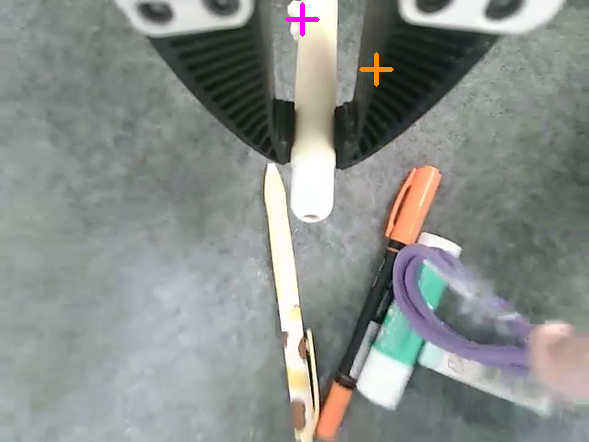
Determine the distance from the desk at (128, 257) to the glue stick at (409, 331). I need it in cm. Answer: 15.0
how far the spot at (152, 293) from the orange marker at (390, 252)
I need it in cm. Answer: 12.7
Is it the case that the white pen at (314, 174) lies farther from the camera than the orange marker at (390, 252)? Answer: No
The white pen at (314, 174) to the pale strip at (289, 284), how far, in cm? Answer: 10.7
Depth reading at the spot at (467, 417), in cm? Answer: 20.5
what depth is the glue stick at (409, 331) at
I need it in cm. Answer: 19.7
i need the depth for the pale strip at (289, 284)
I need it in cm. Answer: 21.5
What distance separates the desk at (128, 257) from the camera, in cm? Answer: 22.5
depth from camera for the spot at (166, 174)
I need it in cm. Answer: 22.6
